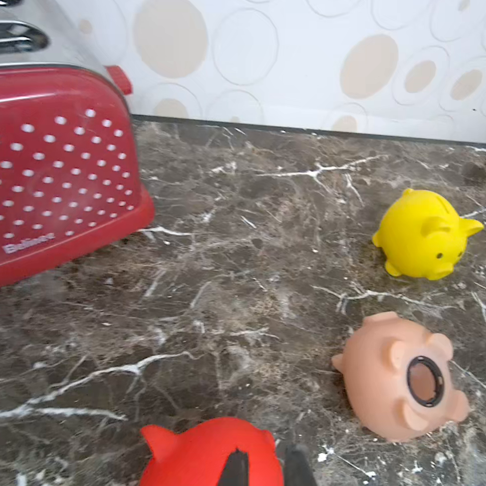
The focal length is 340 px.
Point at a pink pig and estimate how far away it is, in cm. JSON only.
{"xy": [394, 358], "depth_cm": 30.6}
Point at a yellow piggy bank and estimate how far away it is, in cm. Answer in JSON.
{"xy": [424, 233], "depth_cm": 42.7}
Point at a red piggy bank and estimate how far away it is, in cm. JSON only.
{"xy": [184, 468], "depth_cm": 24.0}
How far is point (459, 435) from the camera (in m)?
0.405
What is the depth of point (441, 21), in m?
0.549
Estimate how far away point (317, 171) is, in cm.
57.1
